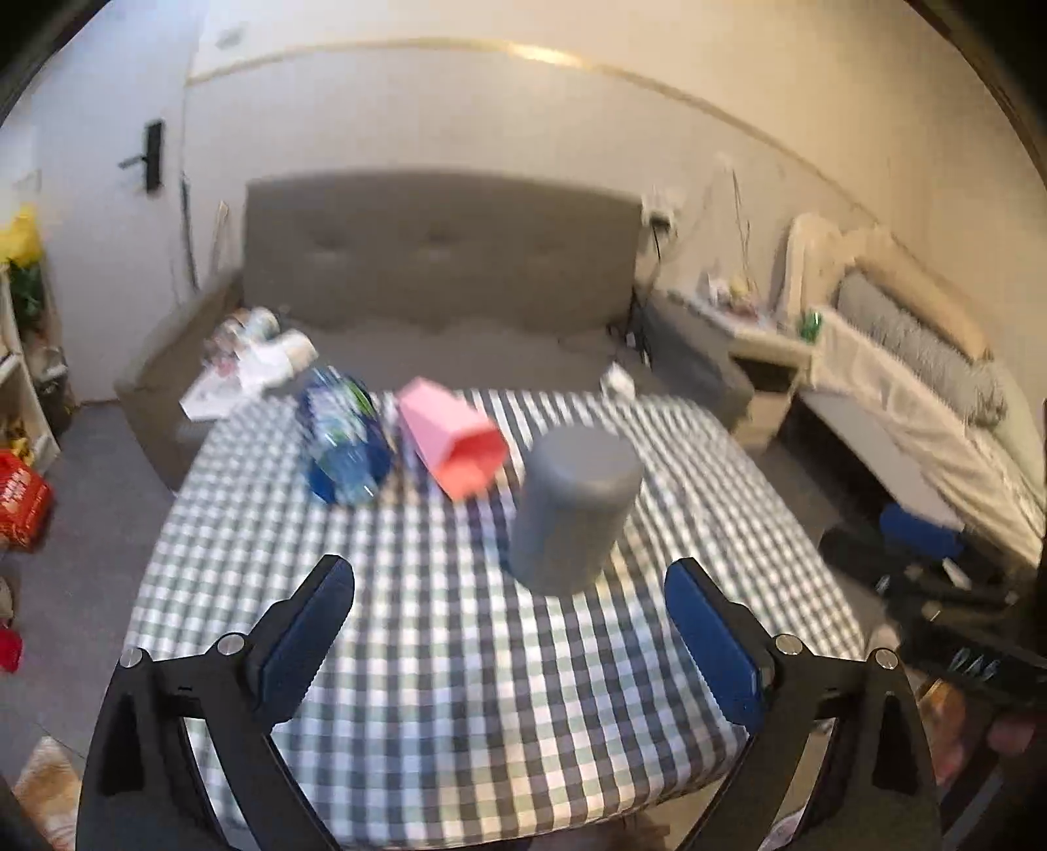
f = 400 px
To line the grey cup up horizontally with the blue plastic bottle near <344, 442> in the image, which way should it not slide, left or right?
Right

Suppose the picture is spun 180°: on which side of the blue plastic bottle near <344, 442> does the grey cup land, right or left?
Left

